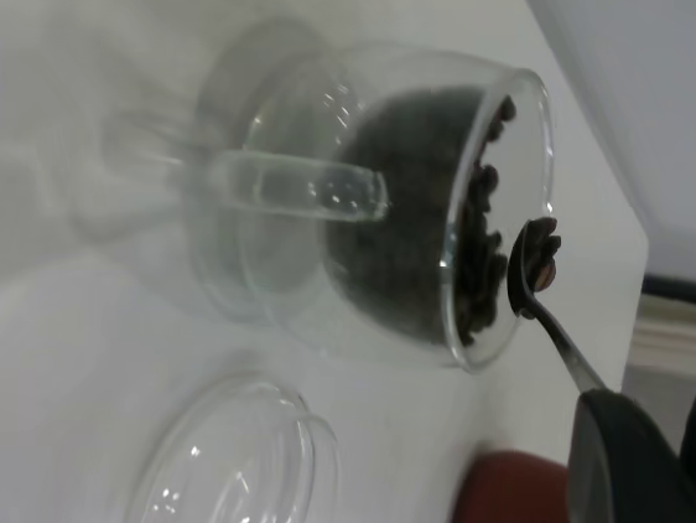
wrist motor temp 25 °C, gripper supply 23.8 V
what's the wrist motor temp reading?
The wrist motor temp reads 25 °C.
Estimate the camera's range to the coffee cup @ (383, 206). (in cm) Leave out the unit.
19.5
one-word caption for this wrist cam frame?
Scooping
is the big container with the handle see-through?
Yes, it's clear glass.
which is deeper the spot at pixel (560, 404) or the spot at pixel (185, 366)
spot at pixel (560, 404)
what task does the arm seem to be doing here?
It seems to be using a spoon to move dark beans into or out of a glass vessel.
